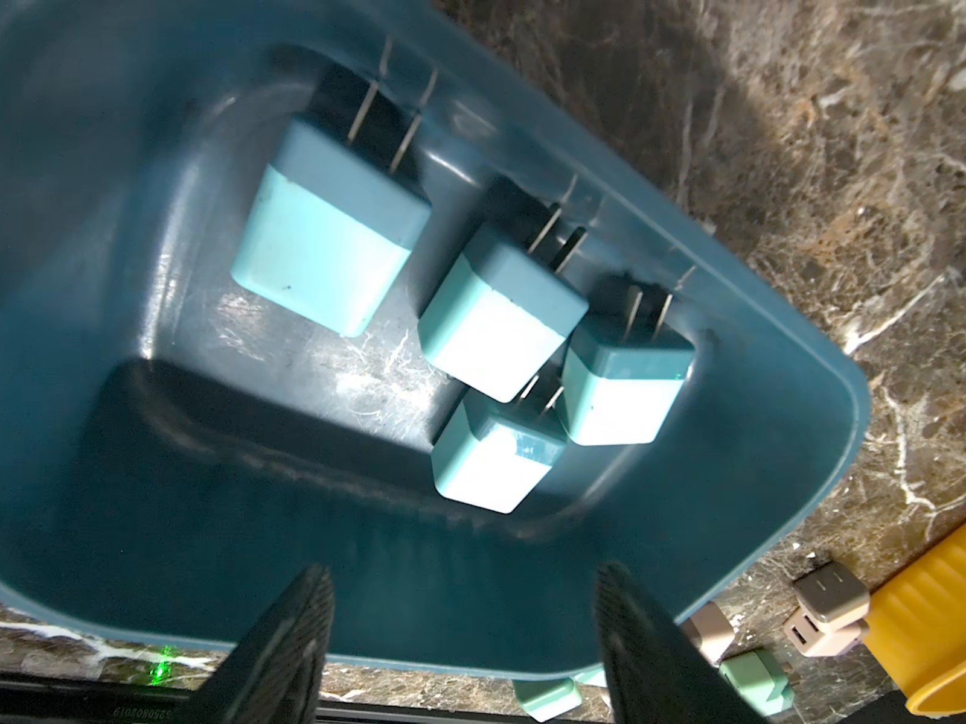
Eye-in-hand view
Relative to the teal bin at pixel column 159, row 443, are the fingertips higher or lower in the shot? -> Lower.
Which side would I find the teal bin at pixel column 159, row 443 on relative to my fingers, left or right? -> Left.
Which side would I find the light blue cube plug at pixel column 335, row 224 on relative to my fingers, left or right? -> Left.
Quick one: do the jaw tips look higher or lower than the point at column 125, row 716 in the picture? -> Higher.
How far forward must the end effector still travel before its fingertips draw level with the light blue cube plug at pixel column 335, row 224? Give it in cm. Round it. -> 5 centimetres.
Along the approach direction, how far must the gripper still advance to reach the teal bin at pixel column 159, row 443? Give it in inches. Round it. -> 2 inches.
